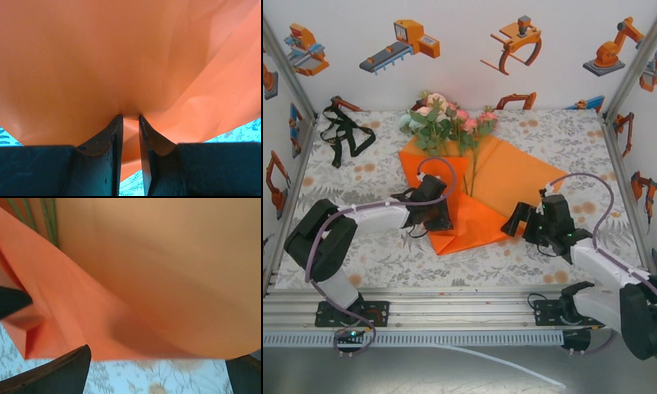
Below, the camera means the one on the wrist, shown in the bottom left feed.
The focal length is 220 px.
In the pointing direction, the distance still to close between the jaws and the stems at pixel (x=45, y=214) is 14.4 cm.
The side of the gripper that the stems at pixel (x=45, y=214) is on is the left.
